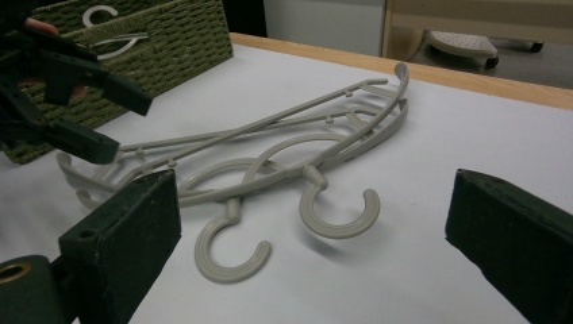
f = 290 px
Q1. The surface at (x=449, y=155) — depth (cm)?
A1. 29.7 cm

Q2. What's the range from the camera to the surface at (x=472, y=235) (cm)?
A2. 8.1 cm

Q3. How far does the camera sit from the surface at (x=181, y=97) (cm)?
A3. 45.8 cm

Q4. Nearer to camera: the surface at (x=135, y=169), or the surface at (x=233, y=236)?
A4. the surface at (x=233, y=236)

Q5. Has the surface at (x=435, y=201) got more than 52 cm of space between it and the camera? Answer yes or no.
A5. no

